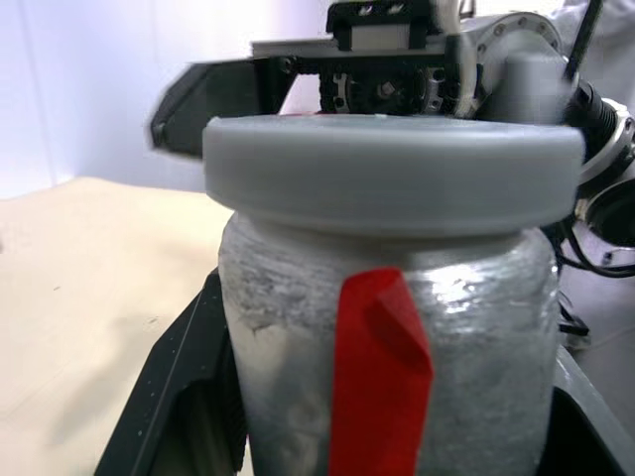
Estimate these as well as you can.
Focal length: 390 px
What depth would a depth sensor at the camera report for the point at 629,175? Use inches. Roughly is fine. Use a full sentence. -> From the lens, the point at 629,175 is about 10 inches away.
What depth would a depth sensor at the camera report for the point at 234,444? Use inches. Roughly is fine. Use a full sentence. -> From the lens, the point at 234,444 is about 3 inches away.
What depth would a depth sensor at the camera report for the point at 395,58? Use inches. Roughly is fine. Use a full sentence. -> From the lens, the point at 395,58 is about 5 inches away.
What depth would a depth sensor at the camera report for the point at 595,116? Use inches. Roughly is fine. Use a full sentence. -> From the lens, the point at 595,116 is about 9 inches away.
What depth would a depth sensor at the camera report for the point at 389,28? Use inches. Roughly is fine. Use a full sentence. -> From the lens, the point at 389,28 is about 5 inches away.
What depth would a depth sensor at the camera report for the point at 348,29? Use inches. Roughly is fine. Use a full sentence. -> From the lens, the point at 348,29 is about 5 inches away.
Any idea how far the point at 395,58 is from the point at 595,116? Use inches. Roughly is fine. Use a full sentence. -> From the point at 395,58 to the point at 595,116 it is 7 inches.
